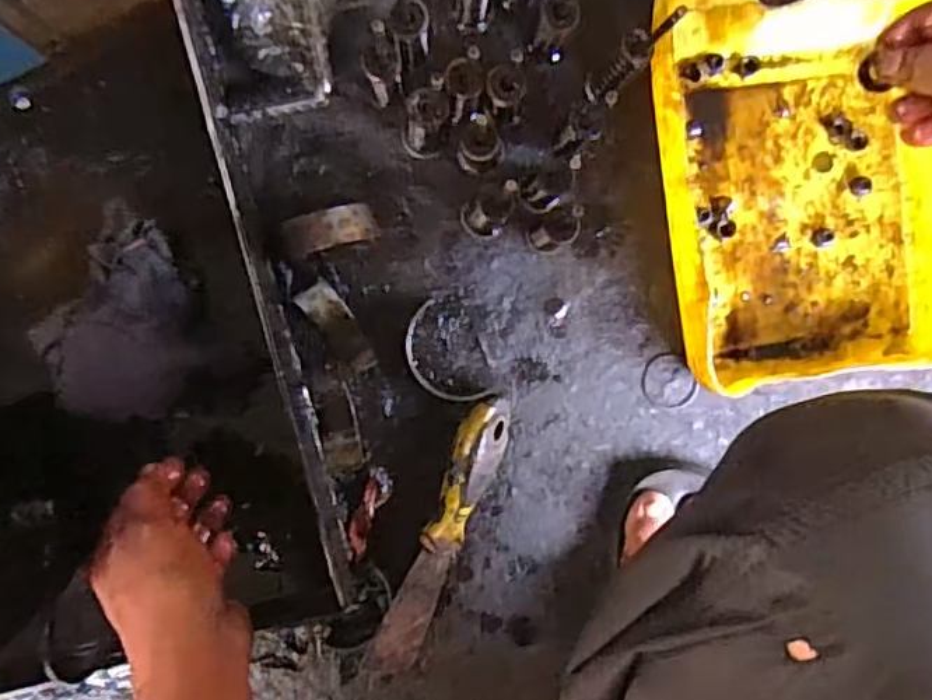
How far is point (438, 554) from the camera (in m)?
0.515
